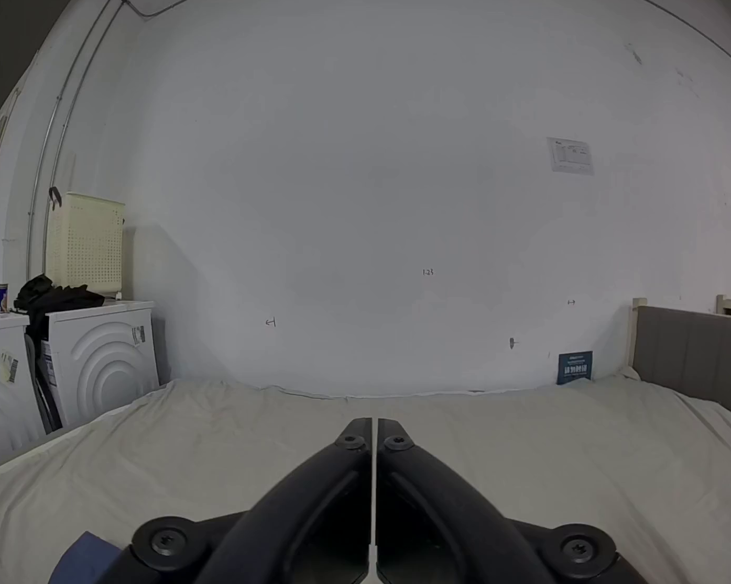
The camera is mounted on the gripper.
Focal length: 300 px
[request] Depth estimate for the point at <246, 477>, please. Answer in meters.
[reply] Around 0.535 meters.
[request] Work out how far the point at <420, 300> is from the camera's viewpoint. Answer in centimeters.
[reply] Around 113.0 centimeters.
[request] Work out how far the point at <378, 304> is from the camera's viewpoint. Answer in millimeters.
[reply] Around 1152 millimeters.
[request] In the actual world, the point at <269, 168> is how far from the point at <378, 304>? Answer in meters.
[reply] Around 0.755 meters.
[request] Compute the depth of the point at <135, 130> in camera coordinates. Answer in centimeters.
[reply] Around 129.8 centimeters.
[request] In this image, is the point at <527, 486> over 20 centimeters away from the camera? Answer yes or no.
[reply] Yes.
